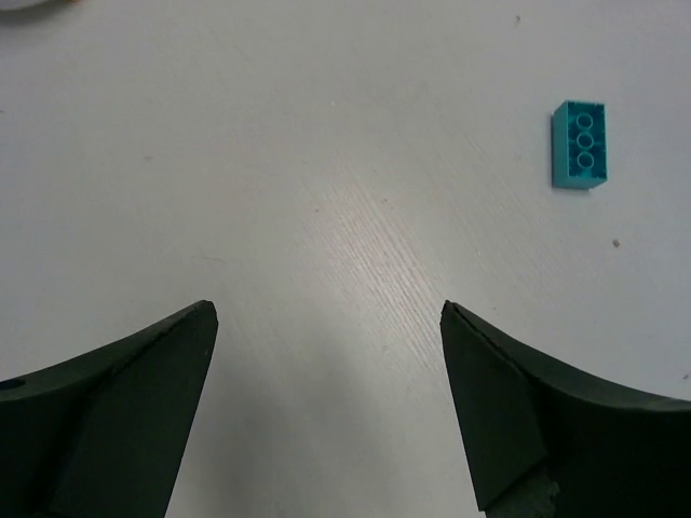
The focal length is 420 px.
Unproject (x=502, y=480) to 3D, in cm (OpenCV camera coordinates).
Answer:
(3.5, 4.9, 9.5)

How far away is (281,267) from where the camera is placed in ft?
1.05

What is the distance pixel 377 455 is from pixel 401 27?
1.127 feet

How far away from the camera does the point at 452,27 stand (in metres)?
0.36

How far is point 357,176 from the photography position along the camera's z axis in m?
0.33

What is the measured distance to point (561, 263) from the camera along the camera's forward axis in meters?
0.33

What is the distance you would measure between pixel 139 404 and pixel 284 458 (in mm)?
229

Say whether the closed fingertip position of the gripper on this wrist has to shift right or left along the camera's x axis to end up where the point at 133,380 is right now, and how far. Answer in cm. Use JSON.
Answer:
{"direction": "left", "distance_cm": 4.1}

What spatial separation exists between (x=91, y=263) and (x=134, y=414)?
0.27 m

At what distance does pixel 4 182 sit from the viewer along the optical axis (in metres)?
0.32

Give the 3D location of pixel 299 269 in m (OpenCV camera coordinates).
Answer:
(-0.035, 0.003, 0.321)

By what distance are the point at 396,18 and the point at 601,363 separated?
324 mm

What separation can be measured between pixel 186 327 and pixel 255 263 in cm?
19.9

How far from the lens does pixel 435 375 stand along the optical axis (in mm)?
313

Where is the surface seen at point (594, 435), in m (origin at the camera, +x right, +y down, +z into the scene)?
(0.036, 0.025, 0.061)

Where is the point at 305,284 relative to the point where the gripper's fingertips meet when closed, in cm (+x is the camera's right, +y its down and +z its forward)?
(-2.4, -0.2, 17.0)

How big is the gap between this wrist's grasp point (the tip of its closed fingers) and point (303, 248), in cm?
17.8

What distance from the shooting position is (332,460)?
0.30 metres

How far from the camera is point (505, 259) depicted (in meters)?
0.33

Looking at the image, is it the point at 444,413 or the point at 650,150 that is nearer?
the point at 444,413

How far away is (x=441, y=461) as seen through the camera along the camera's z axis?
0.30 metres

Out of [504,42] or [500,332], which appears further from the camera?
[504,42]

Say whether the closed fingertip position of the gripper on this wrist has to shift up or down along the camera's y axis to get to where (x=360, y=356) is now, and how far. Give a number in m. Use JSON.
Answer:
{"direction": "down", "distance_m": 0.051}

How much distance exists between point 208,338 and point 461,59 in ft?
1.05

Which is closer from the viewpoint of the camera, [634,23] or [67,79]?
[67,79]

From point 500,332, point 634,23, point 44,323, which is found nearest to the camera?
point 500,332

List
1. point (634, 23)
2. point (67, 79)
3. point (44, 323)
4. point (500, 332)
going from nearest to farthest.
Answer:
point (500, 332) < point (44, 323) < point (67, 79) < point (634, 23)
